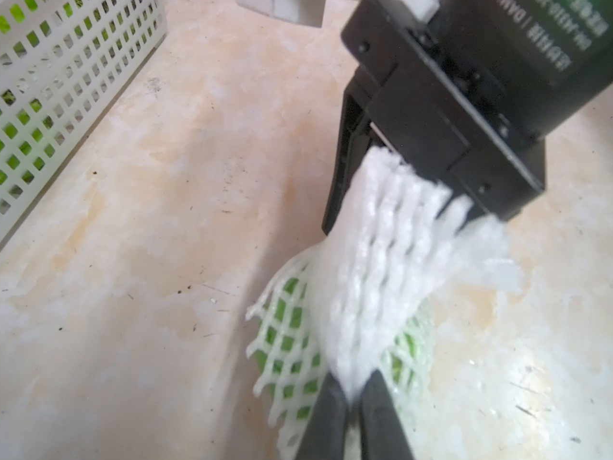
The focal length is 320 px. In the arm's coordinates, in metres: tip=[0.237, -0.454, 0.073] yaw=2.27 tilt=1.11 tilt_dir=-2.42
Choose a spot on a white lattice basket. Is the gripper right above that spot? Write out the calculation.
White lattice basket: at (5, 74)
Where the gripper would land: (351, 388)
Error right in the image ≈ -0.184 m
Error up in the image ≈ 0.140 m
Image right, in the arm's axes = (cos(yaw), sin(yaw)) = (cos(2.27), sin(2.27)) = (-0.644, 0.765)
Image up, in the arm's axes = (-sin(yaw), cos(yaw)) = (-0.765, -0.644)
Move = error right * image right + error up * image up = -0.184 * (-0.644, 0.765) + 0.140 * (-0.765, -0.644) = (0.011, -0.231) m
Target = tip + move = (0.237, -0.454) + (0.011, -0.231) = (0.248, -0.685) m
Distance to move = sqrt(0.011^2 + (-0.231)^2) = 0.231 m
Lined up (within 0.02 m)? 0.231 >= 0.02, so no
